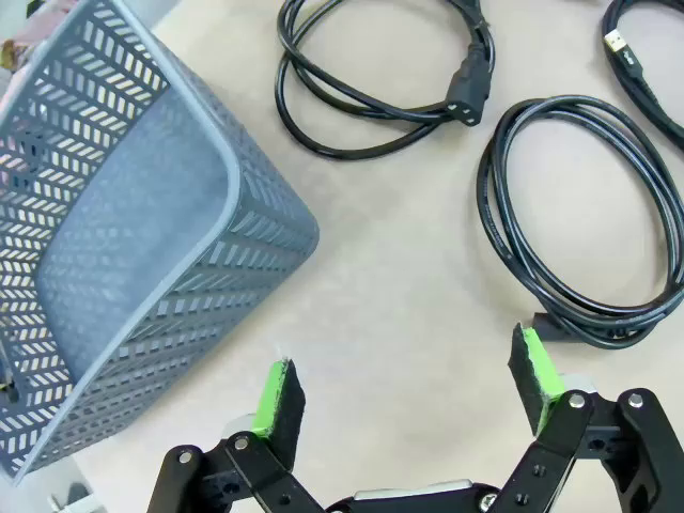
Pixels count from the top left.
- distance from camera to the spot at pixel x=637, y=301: 19.9 centimeters
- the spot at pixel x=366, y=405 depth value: 23.8 centimeters
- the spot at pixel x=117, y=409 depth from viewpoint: 21.2 centimeters
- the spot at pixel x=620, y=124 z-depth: 20.6 centimeters
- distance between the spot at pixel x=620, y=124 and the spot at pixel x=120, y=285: 40.5 centimeters
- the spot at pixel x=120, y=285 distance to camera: 29.0 centimeters
